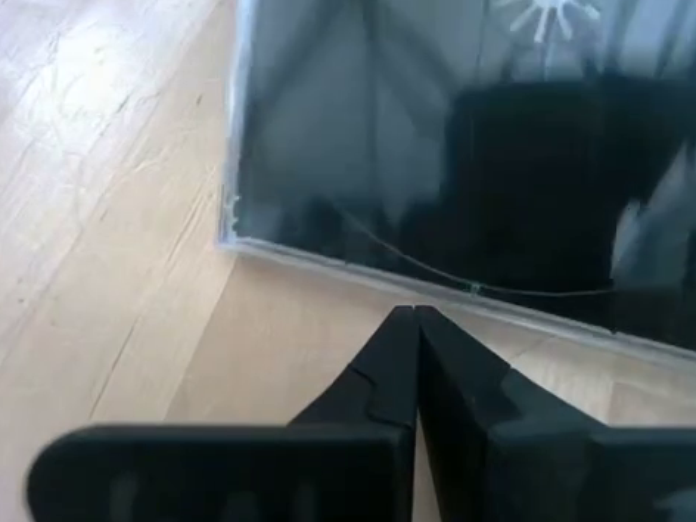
[INFO] depth at the spot at pixel column 639, row 403: 9.7 centimetres
[INFO] the spot at pixel column 339, row 202 distance from viewpoint: 12.0 centimetres
[INFO] the spot at pixel column 339, row 202 to the spot at pixel column 639, row 403 dist: 8.1 centimetres
[INFO] distance the spot at pixel column 62, row 75 to the spot at pixel column 195, row 345: 10.5 centimetres
[INFO] the spot at pixel column 397, row 415 z distance from camera: 6.1 centimetres
[INFO] range to the spot at pixel column 363, row 254: 11.6 centimetres
[INFO] depth to the spot at pixel column 689, row 257: 10.3 centimetres
[INFO] nearer the camera, the spot at pixel column 62, row 75 or the spot at pixel column 195, row 345: the spot at pixel column 195, row 345
